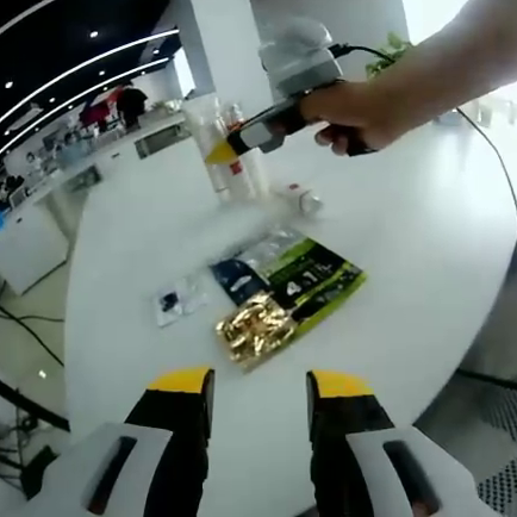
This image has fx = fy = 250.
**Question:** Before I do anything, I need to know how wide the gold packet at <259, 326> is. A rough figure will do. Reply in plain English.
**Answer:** 6 cm

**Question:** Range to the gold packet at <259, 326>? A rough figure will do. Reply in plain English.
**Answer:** The camera is 22 cm from the gold packet at <259, 326>.

